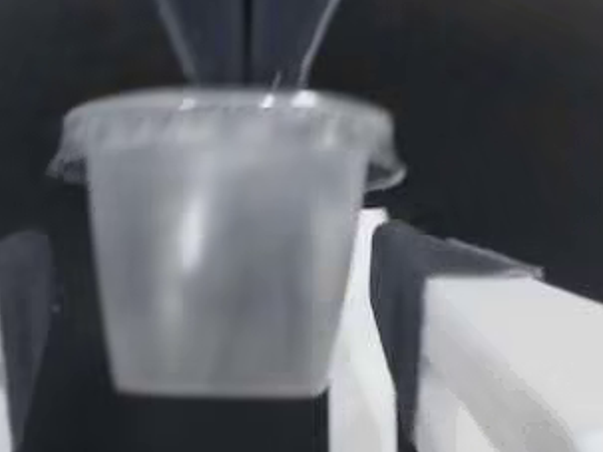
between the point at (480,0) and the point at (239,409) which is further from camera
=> From the camera's viewpoint, the farther of the point at (480,0) and the point at (239,409) is the point at (480,0).
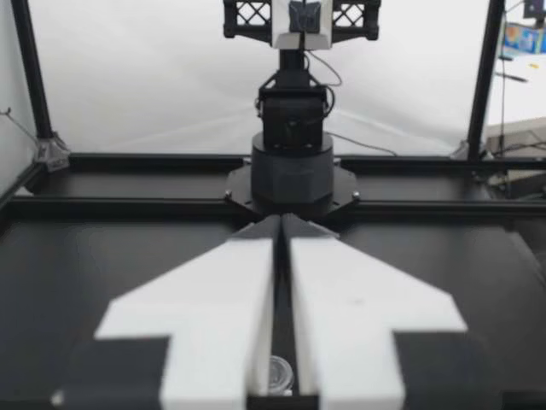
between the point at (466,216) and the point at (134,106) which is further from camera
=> From the camera's viewpoint, the farther of the point at (466,216) and the point at (134,106) is the point at (134,106).
